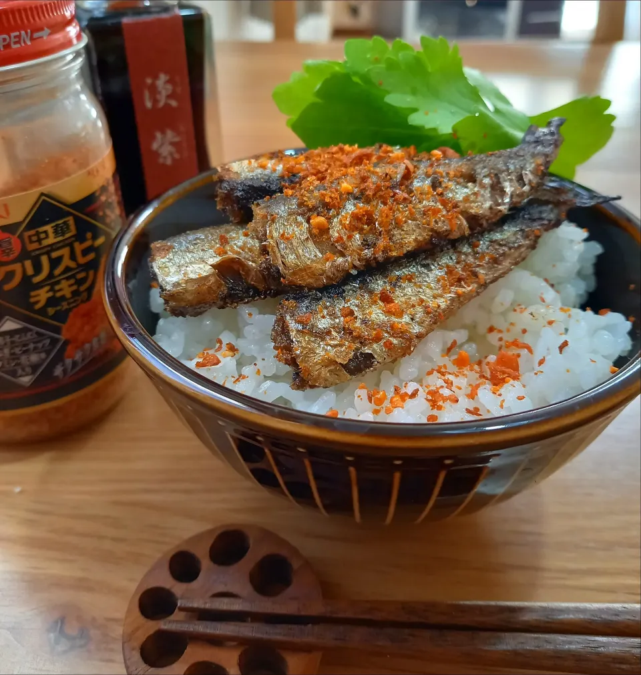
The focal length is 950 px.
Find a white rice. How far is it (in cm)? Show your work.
Pixel: (427, 368)
Edge pixels: (167, 351), (629, 327)
Apparent size = √((629 − 167)² + (351 − 327)²) = 463 px
Actual size ≈ 10.7 cm
Depth = focal length × actual size ÷ apparent size = 950 × 10.7 ÷ 463 = 22.0 cm
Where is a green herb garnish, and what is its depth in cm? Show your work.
Pixel: (424, 104)
Edge pixels: (278, 85), (610, 131)
Apparent size = √((610 − 278)² + (131 − 85)²) = 335 px
Actual size ≈ 9.2 cm
Depth = focal length × actual size ÷ apparent size = 950 × 9.2 ÷ 335 = 26.1 cm
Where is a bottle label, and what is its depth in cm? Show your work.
Pixel: (161, 99)
Edge pixels: (151, 15), (171, 187)
Apparent size = √((171 − 151)² + (187 − 15)²) = 173 px
Actual size ≈ 5.3 cm
Depth = focal length × actual size ÷ apparent size = 950 × 5.3 ÷ 173 = 29.1 cm
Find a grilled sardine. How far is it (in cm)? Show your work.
Pixel: (342, 217)
Edge pixels: (153, 271), (555, 153)
Apparent size = √((555 − 153)² + (271 − 153)²) = 419 px
Actual size ≈ 9.5 cm
Depth = focal length × actual size ÷ apparent size = 950 × 9.5 ÷ 419 = 21.5 cm
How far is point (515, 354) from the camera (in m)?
0.220
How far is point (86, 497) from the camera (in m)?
0.233
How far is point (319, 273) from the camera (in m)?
0.207
